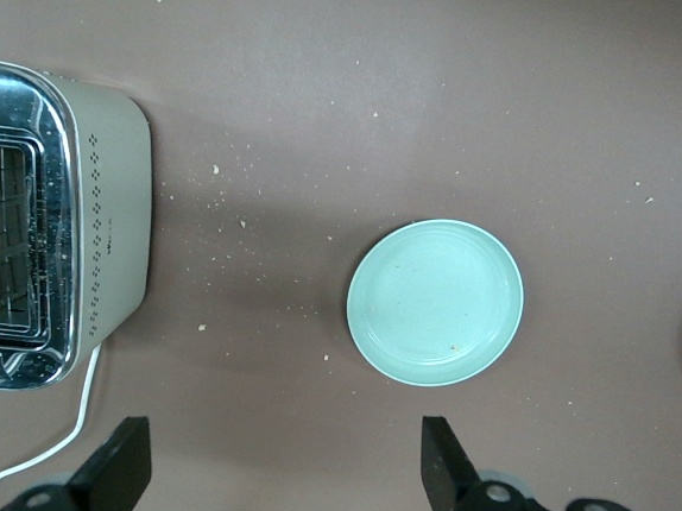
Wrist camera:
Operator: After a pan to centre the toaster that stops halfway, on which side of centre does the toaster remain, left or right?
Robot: left
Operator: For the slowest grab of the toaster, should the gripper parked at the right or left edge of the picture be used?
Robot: right
